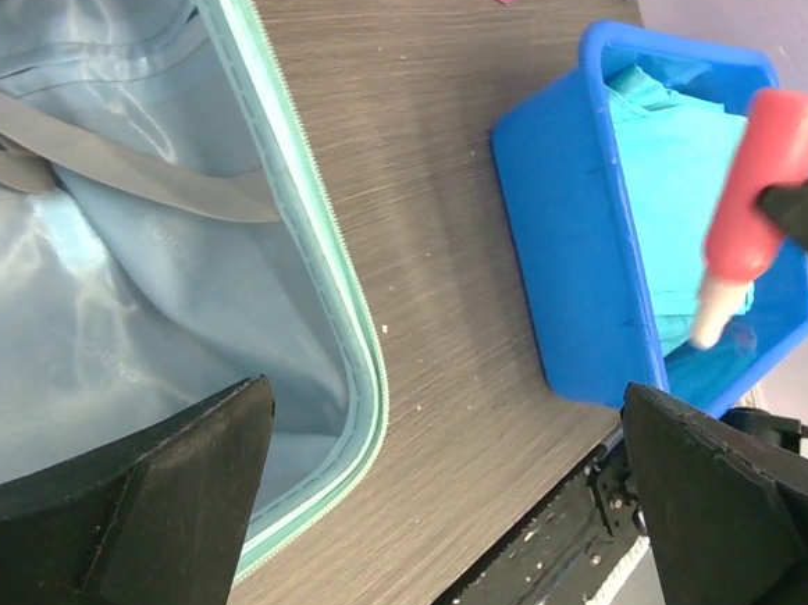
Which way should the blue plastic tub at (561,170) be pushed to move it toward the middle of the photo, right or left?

Left.

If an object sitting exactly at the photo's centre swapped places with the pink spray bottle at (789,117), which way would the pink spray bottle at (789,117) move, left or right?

Left.

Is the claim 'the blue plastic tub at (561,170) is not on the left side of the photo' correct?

Yes.

